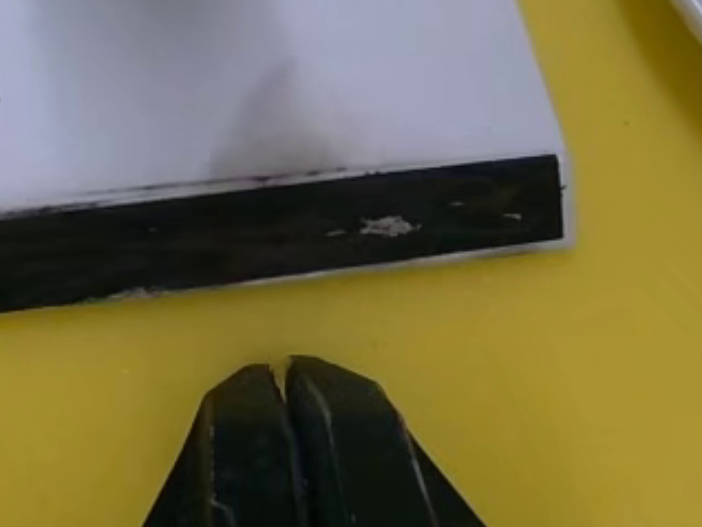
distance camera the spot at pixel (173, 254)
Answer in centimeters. ~9.8 cm
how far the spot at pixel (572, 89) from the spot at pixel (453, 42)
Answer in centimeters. ~1.8 cm
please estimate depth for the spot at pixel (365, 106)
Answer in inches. ~4.3 in
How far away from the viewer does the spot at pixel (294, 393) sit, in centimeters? ~9.0 cm
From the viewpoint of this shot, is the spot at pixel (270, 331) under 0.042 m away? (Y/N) N
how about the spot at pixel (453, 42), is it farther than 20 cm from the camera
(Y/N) N
